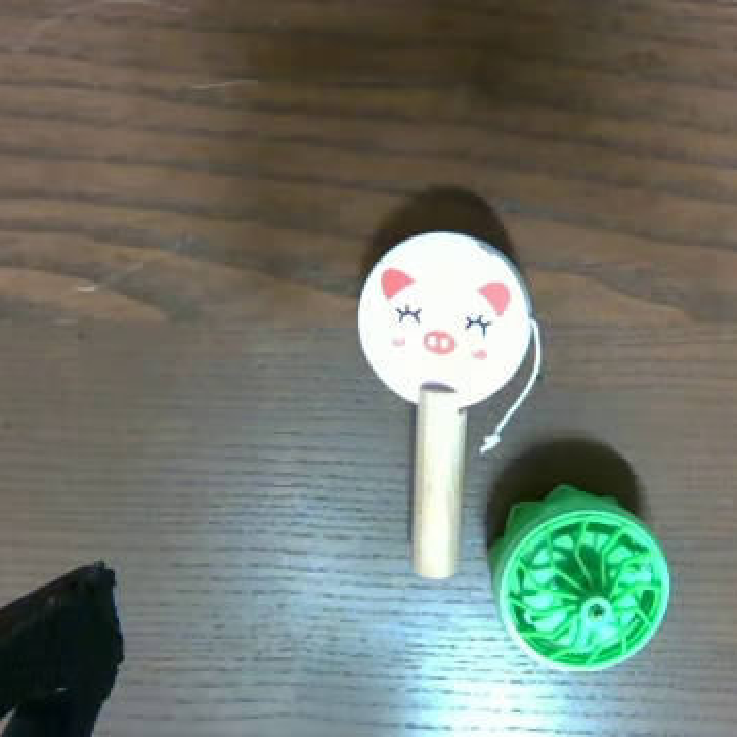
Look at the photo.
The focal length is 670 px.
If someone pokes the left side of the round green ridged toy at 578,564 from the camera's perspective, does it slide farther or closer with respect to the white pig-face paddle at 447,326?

Farther.

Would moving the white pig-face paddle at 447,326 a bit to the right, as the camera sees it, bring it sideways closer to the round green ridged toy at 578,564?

Yes.

